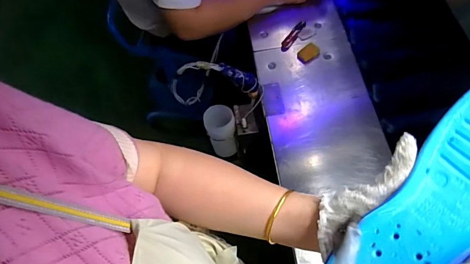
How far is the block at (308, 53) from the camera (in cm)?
87.3
